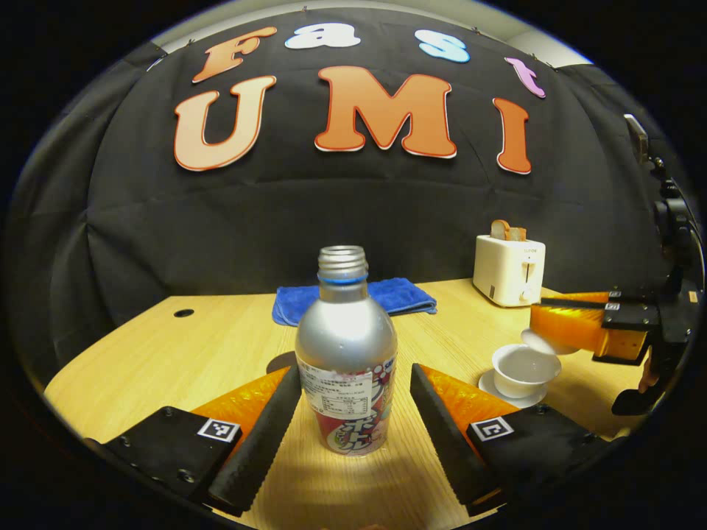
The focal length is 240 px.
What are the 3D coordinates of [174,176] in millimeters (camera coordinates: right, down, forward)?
(-455, -259, 429)

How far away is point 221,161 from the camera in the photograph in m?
0.440

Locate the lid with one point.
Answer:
(540,342)

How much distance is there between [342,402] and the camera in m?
0.114

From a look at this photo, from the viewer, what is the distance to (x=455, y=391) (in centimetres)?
10.0

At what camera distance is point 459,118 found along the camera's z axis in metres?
0.473

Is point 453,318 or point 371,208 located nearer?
point 453,318

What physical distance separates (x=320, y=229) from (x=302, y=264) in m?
0.108

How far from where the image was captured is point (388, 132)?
0.472 metres

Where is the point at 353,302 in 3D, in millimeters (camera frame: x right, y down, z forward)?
(0, 23, 123)

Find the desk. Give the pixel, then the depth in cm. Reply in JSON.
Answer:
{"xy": [191, 353], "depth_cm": 28.8}

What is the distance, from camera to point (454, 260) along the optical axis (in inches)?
24.20

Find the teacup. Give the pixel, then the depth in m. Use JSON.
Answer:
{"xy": [525, 368], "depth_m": 0.190}

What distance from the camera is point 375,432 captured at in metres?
0.129

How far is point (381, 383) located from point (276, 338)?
0.915 feet

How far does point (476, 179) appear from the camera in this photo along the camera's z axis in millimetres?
525

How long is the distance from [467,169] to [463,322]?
43.5 cm

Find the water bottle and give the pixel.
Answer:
(346, 353)

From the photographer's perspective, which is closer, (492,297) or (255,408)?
(255,408)

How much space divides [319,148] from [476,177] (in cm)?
40.5

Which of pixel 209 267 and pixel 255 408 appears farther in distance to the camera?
pixel 209 267
